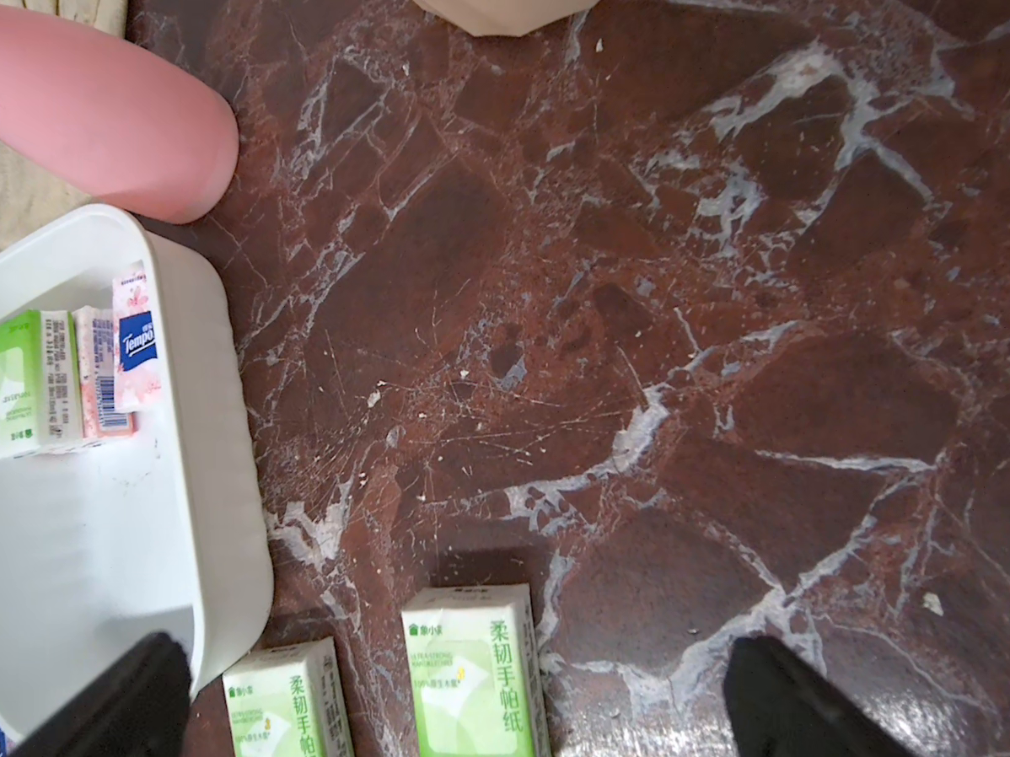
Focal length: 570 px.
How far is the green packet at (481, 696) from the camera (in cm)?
24.9
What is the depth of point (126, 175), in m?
0.300
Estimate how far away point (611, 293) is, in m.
0.260
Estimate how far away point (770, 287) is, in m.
0.236
